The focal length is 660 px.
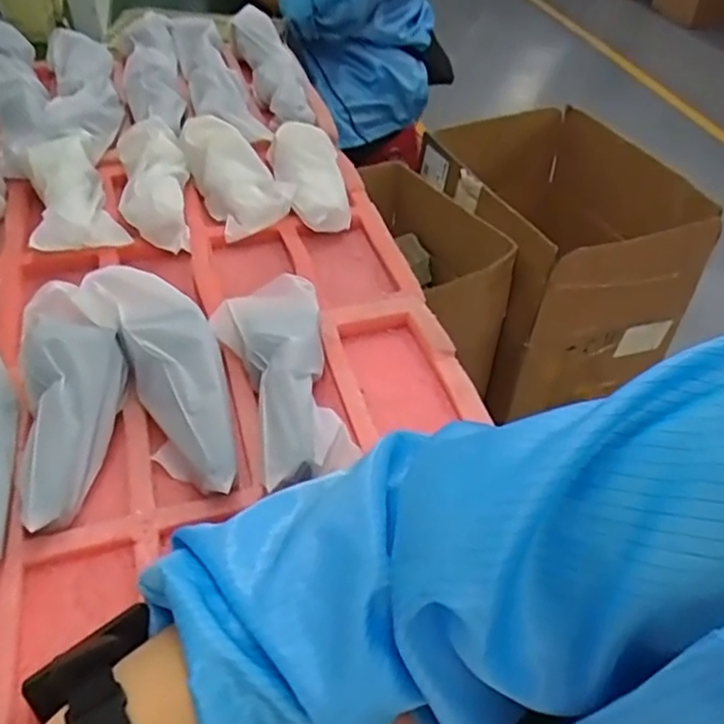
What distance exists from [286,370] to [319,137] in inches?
14.55

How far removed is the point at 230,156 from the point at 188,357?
0.321 meters

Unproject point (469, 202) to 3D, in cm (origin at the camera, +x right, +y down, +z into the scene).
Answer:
(20.3, -30.1, 125.4)

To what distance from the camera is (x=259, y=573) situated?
32.5cm

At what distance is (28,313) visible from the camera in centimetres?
50.2

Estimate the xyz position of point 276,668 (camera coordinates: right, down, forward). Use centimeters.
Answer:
(-3.9, 13.9, 30.2)

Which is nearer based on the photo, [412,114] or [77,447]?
[77,447]

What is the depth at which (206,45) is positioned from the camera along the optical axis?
0.884 metres

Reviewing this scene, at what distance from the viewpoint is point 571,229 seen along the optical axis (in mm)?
1602

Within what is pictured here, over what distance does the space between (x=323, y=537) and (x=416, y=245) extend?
1.037 meters

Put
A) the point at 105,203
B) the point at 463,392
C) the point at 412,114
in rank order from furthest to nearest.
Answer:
1. the point at 412,114
2. the point at 105,203
3. the point at 463,392

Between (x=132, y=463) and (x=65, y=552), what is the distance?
0.073 m

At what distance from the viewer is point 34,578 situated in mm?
413

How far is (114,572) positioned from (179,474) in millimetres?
78

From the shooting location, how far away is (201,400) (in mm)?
458

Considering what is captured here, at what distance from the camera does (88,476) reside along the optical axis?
17.58 inches

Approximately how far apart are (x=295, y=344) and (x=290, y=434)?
7.7 centimetres

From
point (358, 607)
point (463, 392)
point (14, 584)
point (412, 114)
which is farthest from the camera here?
point (412, 114)

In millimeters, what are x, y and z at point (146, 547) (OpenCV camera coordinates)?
(-138, 118, 425)

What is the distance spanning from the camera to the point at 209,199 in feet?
2.355

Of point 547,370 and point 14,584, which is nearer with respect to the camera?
point 14,584

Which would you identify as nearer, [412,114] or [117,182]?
[117,182]

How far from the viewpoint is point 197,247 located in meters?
0.652
